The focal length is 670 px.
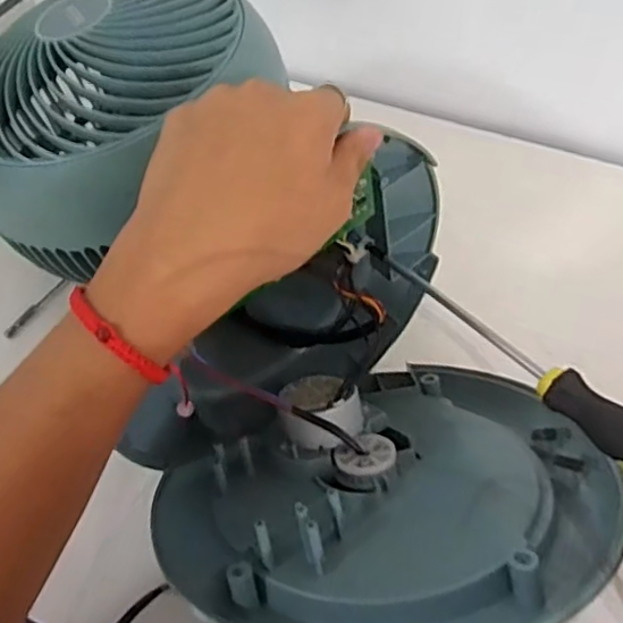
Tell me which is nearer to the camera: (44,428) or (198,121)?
(44,428)

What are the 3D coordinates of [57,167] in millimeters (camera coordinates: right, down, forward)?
(-152, -85, 377)

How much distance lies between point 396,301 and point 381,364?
0.166ft

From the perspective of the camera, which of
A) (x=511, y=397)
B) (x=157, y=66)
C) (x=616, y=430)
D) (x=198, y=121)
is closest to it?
(x=198, y=121)

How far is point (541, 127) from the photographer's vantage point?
3.740ft

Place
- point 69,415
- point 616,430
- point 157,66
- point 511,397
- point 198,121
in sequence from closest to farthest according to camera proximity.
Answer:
1. point 69,415
2. point 198,121
3. point 616,430
4. point 157,66
5. point 511,397

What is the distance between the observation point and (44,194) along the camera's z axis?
39.0 centimetres

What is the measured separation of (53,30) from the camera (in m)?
0.40

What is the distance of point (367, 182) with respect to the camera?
38.0cm

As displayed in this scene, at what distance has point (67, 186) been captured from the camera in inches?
15.14

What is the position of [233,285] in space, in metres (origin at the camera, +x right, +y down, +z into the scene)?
(-0.032, -0.011, 0.268)

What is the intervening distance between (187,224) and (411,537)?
0.640 ft

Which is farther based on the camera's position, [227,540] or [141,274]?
[227,540]

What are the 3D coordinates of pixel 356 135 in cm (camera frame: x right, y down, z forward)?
(2.2, -8.8, 33.3)

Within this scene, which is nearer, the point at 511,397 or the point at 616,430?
the point at 616,430

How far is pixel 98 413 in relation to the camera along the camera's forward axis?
25.9 centimetres

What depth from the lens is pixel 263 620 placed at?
0.34m

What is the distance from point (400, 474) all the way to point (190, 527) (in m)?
0.12

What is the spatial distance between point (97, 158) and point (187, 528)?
0.21 m

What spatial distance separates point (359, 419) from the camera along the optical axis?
1.359 ft

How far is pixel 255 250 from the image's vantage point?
0.27 metres

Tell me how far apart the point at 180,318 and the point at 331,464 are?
17.3 centimetres

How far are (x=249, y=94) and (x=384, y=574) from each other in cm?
22.7
